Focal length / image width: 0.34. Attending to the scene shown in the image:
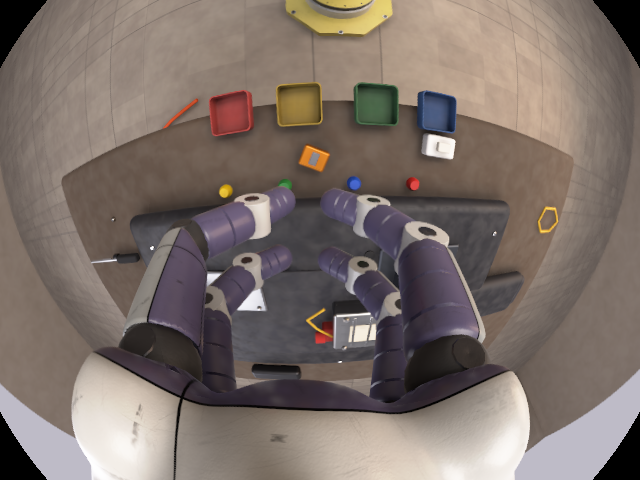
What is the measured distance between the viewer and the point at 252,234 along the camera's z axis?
14.4 centimetres

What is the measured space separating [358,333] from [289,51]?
1.280 metres

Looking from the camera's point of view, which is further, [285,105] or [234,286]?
[285,105]

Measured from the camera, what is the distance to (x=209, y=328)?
0.115 meters

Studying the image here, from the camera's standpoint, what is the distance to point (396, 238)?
0.406 feet

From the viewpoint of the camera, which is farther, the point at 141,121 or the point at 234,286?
the point at 141,121

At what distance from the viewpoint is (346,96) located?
971mm

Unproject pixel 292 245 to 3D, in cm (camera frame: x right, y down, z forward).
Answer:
(-5.5, 1.1, 43.9)

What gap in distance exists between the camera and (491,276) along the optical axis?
555 millimetres

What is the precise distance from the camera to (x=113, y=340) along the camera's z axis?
93.00 inches

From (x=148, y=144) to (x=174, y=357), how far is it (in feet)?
1.778

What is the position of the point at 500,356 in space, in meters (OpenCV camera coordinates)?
(3.526, 2.276, 2.805)

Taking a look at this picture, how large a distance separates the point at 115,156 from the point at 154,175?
15.8 cm

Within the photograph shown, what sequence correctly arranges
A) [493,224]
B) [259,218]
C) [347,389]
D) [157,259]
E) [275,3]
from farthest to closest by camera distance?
1. [275,3]
2. [493,224]
3. [259,218]
4. [157,259]
5. [347,389]

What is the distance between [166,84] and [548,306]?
546.1cm

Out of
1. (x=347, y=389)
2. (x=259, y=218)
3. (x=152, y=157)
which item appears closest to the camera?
(x=347, y=389)

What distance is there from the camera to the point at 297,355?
65.4 centimetres

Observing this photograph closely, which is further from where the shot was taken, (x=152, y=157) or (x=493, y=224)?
(x=493, y=224)

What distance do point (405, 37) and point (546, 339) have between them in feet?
22.909

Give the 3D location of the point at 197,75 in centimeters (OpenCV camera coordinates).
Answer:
(-69.1, -92.8, 85.0)

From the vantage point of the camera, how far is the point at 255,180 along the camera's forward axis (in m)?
0.428

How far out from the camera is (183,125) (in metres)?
0.360

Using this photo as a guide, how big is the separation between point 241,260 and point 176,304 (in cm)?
12.2
